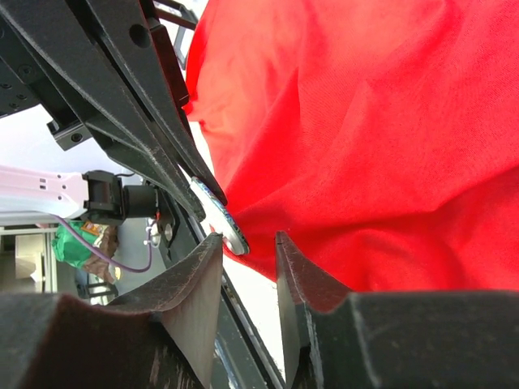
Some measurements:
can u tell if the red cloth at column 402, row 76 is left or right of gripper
right
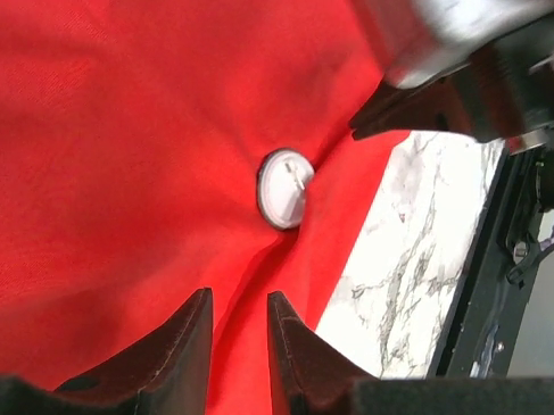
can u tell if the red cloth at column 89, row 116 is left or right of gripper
left
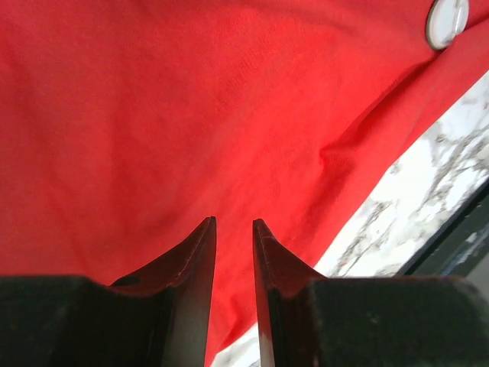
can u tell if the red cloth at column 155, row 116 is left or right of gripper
left
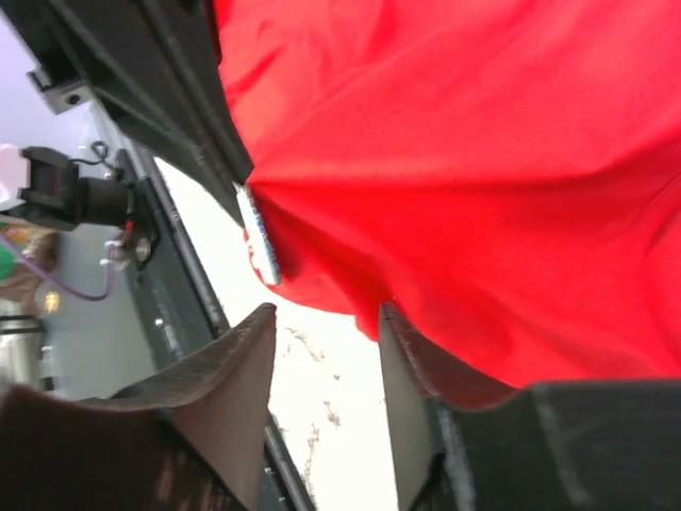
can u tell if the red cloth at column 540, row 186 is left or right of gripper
right
